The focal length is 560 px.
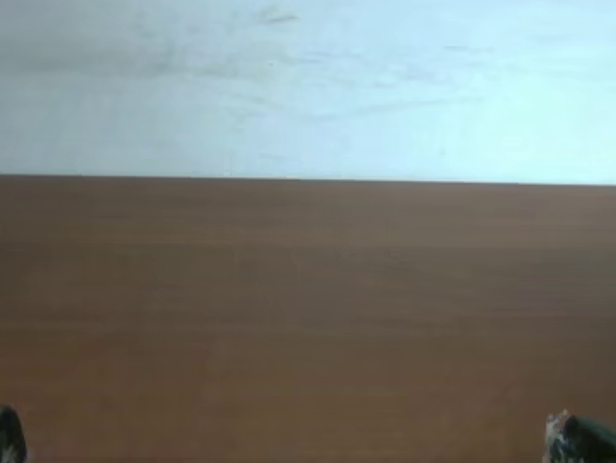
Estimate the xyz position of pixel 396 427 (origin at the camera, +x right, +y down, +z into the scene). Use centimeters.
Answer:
(5.1, 11.2, 31.4)

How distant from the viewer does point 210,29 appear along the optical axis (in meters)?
0.555

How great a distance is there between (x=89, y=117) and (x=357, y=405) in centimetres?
44.0

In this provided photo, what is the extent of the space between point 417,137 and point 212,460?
423 mm

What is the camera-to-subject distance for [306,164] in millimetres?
623

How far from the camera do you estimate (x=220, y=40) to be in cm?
56.1

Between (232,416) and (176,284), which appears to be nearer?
(232,416)

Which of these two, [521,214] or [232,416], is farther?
[521,214]

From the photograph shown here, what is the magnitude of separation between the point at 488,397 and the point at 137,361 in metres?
0.224

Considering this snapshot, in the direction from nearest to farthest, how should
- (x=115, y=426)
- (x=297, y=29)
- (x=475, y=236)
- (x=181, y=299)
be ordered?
(x=115, y=426)
(x=181, y=299)
(x=475, y=236)
(x=297, y=29)

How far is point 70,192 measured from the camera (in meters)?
0.584

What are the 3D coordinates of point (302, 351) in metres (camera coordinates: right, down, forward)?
(-0.004, 0.080, 0.370)

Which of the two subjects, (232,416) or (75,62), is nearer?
(232,416)

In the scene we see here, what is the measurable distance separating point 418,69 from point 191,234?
0.936ft

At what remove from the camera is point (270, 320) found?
40.0cm

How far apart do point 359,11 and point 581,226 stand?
30.2cm

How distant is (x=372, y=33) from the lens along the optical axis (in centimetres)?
55.7

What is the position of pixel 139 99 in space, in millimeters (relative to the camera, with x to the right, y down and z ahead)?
(-179, -139, 589)

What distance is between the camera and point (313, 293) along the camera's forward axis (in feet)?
1.419

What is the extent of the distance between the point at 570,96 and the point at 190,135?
0.407 meters

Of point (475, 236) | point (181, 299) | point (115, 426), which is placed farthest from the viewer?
point (475, 236)

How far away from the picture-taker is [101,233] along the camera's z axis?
510 mm

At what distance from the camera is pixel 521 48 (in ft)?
1.851
